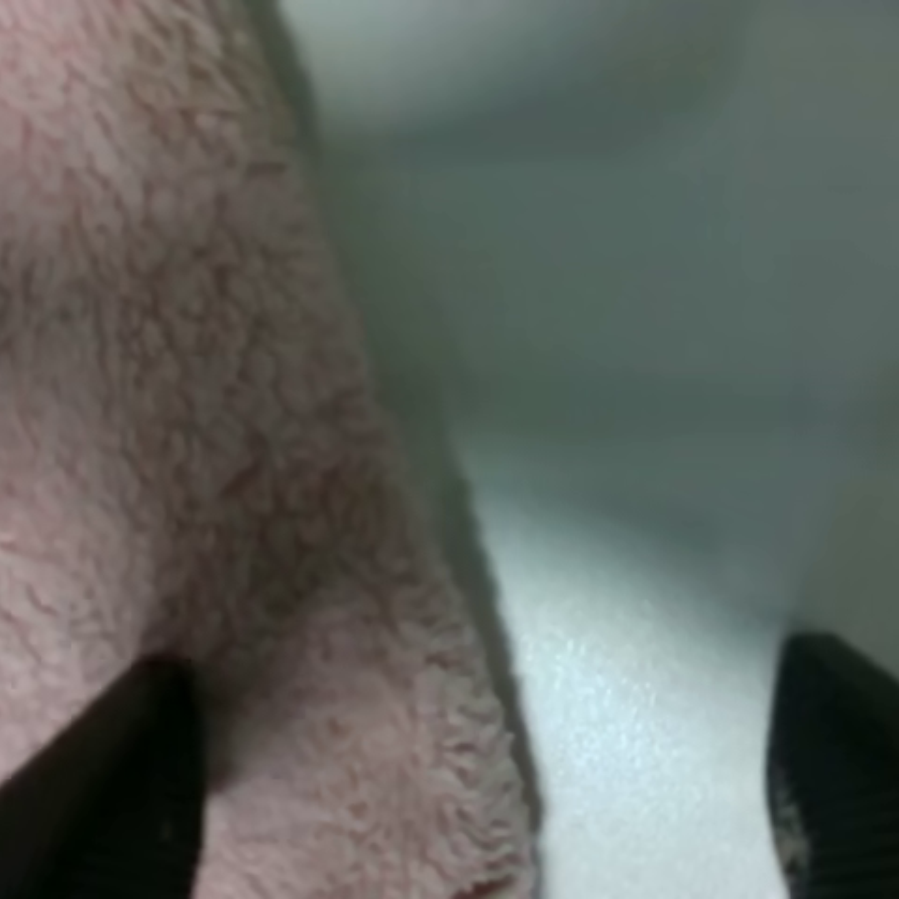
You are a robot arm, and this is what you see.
Which ways, and how much each, should the gripper shift so its fingertips land on the towel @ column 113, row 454 in mm? 37 mm left, 30 mm up, 8 mm forward.
